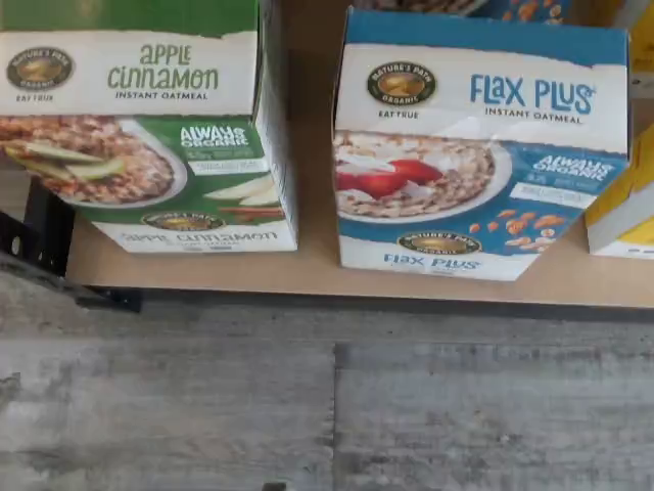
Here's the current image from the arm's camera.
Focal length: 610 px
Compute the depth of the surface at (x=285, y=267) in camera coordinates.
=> 45.7 centimeters
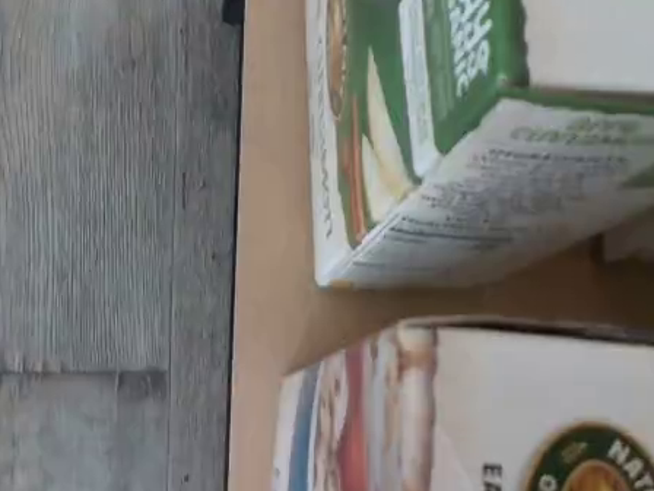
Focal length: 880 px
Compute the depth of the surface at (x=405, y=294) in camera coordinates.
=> 32.9 centimeters
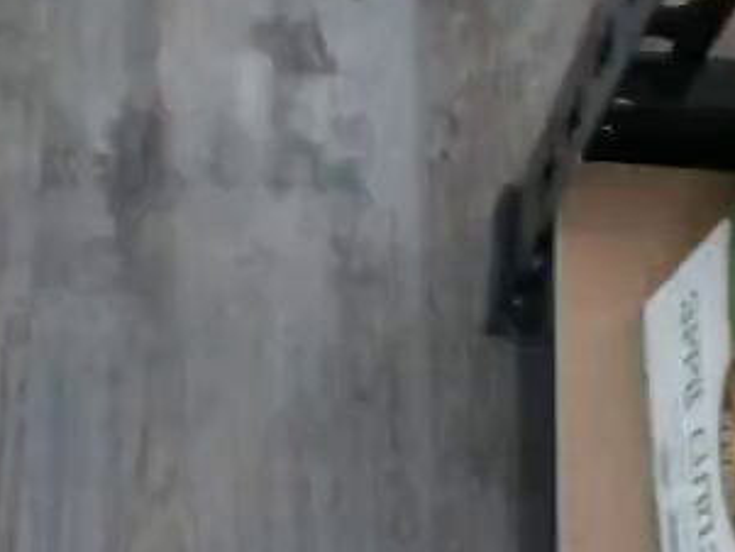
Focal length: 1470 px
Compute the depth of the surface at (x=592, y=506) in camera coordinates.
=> 41.2 centimeters
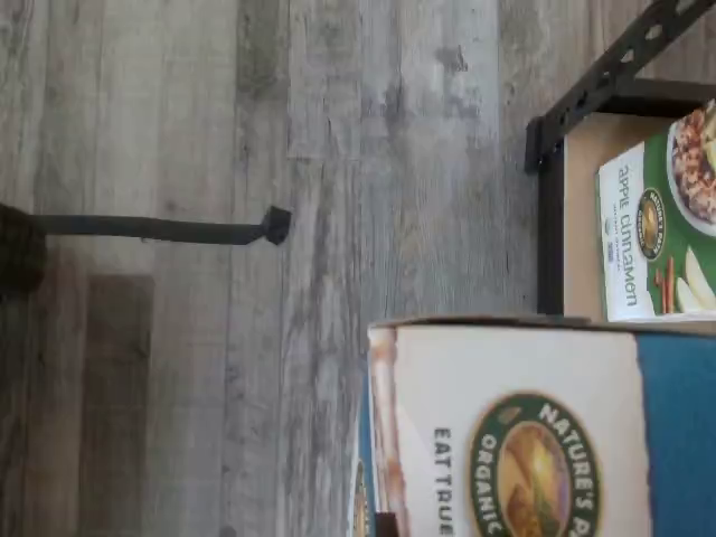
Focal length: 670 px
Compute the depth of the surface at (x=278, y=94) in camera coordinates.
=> 62.7 centimeters
